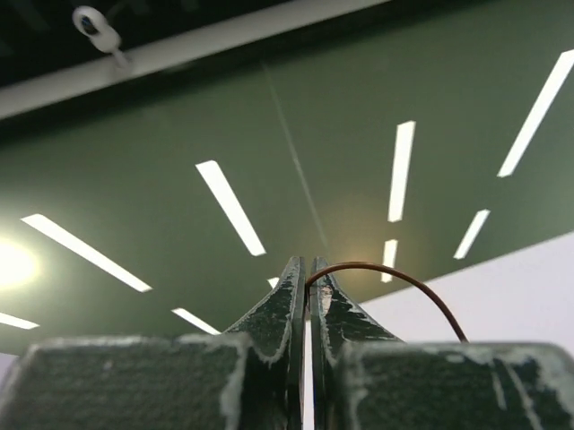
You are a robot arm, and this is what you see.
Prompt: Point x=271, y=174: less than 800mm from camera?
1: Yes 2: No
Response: 1

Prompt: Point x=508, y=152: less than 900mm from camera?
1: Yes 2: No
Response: 1

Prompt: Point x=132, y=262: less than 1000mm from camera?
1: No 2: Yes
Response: 2

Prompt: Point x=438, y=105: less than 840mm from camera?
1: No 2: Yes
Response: 2

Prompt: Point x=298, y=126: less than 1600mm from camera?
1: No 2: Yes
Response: 2

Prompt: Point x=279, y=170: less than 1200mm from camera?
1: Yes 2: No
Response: 1

